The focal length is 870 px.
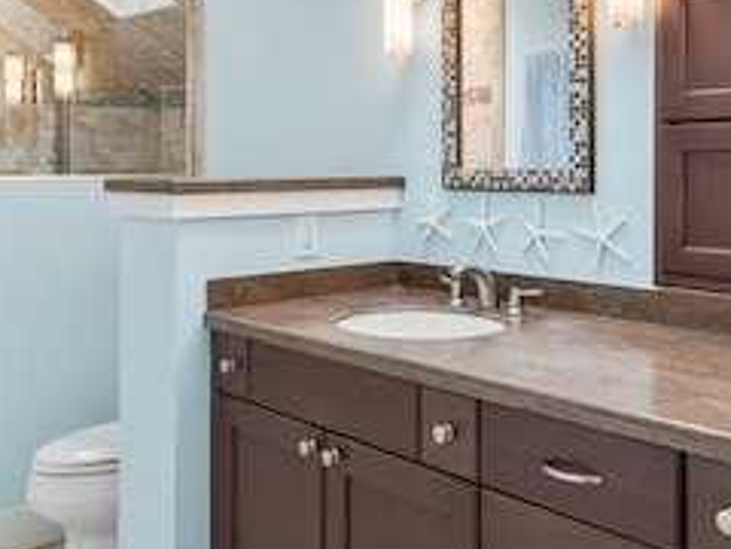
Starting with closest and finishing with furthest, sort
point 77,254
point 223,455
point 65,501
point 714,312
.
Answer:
point 714,312, point 223,455, point 65,501, point 77,254

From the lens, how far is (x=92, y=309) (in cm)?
329

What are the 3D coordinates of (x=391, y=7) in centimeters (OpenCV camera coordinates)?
(8, -79, 253)

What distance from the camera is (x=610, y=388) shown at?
1.41m

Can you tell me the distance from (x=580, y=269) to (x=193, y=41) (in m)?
1.88

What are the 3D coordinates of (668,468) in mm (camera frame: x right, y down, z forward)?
(437, 275, 1239)

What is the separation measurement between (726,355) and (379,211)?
1223 mm

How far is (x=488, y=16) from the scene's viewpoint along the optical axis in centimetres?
233

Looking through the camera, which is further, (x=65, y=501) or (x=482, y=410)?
(x=65, y=501)

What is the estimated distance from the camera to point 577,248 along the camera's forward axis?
84.6 inches

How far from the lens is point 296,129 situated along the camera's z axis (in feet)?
9.91

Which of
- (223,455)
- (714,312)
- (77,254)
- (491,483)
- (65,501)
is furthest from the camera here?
(77,254)

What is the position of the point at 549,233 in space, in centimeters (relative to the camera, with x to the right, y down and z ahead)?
(48, -11, 221)

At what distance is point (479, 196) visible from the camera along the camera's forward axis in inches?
94.4

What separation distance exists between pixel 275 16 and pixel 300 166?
1.75ft

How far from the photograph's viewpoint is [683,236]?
188cm

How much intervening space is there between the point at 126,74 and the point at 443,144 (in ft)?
5.09

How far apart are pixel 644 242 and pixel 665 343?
1.02 feet

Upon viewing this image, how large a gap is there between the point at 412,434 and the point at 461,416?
0.48 ft

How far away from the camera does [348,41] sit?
9.15ft

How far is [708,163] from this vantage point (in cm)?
181

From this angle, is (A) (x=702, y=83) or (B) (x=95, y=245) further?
(B) (x=95, y=245)
